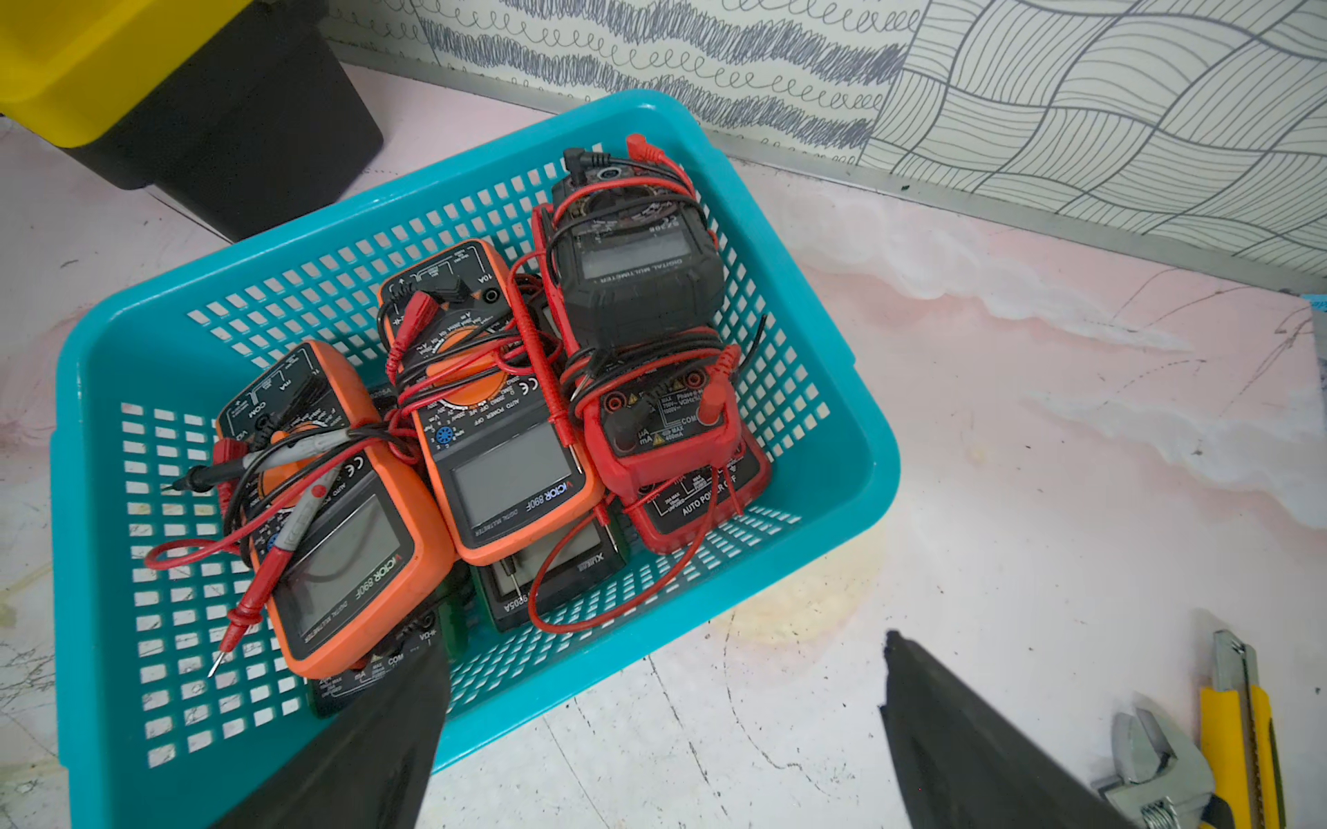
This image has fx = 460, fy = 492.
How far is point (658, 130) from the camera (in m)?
0.28
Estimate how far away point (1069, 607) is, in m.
0.28
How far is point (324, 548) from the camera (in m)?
0.22
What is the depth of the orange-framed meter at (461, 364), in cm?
26.0
